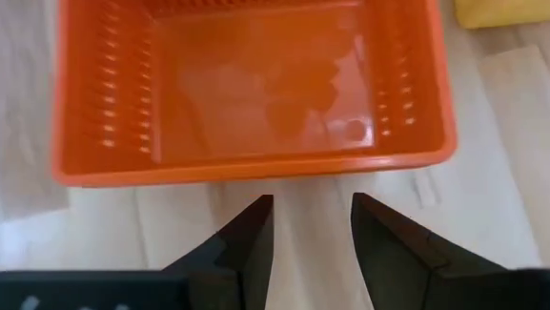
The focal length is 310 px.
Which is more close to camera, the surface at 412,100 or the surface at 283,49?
surface at 412,100
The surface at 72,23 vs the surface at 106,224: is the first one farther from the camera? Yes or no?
No.
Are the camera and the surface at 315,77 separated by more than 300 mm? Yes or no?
No.
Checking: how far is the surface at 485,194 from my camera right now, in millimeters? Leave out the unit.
177
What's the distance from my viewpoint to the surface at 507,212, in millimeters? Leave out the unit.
175
